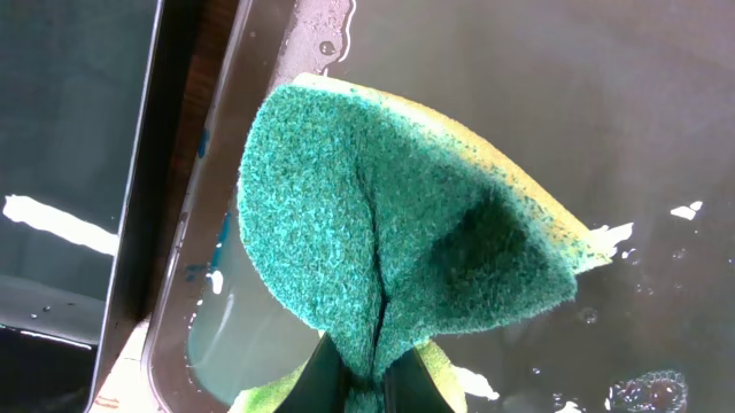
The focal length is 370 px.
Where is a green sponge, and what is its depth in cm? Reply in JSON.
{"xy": [411, 244], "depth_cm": 8.0}
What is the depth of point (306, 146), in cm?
8.3
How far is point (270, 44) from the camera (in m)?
0.126
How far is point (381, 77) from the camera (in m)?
0.134
